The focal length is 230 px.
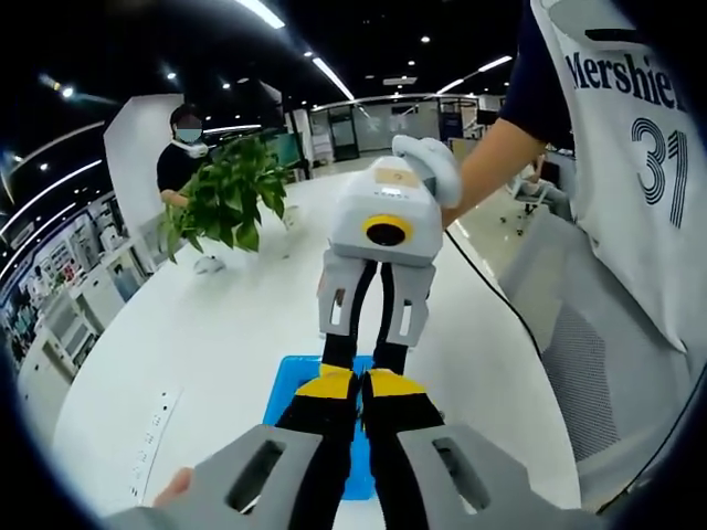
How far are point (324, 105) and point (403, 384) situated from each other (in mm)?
7032

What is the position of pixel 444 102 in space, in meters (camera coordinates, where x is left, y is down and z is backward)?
(-2.416, -4.579, -5.017)

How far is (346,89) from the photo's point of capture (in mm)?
4607

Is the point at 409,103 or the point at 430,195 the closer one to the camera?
the point at 430,195

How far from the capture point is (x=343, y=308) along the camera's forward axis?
16.3cm

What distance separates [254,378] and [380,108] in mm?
6839

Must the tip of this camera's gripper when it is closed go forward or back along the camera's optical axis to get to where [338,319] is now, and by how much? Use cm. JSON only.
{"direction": "forward", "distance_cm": 4.7}

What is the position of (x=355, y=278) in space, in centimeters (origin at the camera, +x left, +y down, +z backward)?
(0.2, 1.0, -17.2)

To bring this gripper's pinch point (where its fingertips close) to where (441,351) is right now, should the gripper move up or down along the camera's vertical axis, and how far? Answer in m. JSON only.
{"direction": "down", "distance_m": 0.063}

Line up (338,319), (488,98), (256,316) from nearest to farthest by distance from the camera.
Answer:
1. (338,319)
2. (256,316)
3. (488,98)

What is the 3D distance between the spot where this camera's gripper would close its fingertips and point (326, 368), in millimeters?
41

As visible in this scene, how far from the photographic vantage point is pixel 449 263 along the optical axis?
1.570ft

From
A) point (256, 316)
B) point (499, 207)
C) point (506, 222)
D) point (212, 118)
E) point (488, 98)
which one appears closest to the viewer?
point (256, 316)

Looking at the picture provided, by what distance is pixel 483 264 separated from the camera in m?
0.454

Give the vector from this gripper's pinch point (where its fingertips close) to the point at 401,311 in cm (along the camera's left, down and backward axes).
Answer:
(-2.7, -2.6, -4.5)

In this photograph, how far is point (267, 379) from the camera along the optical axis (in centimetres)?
30.0

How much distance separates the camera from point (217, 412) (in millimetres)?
246

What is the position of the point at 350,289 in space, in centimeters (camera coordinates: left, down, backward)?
(0.5, 1.7, -16.9)

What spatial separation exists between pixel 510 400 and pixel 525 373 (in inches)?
1.89

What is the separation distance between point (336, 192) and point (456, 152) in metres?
4.598

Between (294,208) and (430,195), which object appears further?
(294,208)

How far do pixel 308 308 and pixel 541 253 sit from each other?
0.439 m

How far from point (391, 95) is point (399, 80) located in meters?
0.849

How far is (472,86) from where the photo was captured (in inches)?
166.57

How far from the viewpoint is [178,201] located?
0.456m

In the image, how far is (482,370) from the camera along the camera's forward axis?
0.258 metres
